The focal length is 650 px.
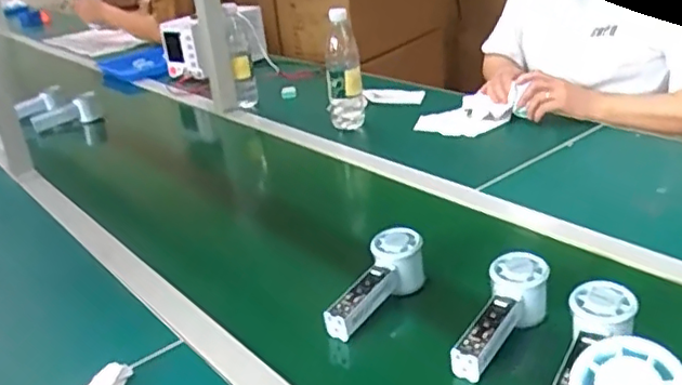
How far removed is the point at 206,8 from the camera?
1.38 metres

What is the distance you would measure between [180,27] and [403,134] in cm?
77.9

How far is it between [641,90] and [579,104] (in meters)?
0.13

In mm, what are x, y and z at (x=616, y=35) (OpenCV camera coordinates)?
(495, -283, 1169)

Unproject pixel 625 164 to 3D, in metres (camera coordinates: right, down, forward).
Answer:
(0.432, -0.042, 0.989)

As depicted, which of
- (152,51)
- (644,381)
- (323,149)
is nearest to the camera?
(644,381)

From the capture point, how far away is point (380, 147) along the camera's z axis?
124.4cm

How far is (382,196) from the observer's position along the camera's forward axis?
1.34m

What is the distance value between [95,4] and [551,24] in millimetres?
1995

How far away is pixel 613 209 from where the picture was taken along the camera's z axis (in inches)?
34.76

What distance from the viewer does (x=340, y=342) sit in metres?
0.70

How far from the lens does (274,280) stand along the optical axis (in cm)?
172.5

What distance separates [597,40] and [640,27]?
0.246 feet

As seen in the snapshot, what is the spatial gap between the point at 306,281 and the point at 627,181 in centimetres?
94.5

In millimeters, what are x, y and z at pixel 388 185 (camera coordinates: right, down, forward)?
(96, -14, 1328)

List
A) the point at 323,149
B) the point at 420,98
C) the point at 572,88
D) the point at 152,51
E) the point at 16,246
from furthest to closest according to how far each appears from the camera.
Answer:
the point at 152,51 > the point at 420,98 > the point at 323,149 > the point at 572,88 > the point at 16,246

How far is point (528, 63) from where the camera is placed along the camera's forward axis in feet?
4.47

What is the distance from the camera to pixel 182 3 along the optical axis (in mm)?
2246

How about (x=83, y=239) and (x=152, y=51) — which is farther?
(x=152, y=51)

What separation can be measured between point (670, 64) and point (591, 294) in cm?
70.7

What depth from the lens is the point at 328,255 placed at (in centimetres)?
168.3

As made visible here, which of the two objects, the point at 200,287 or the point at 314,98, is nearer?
the point at 314,98
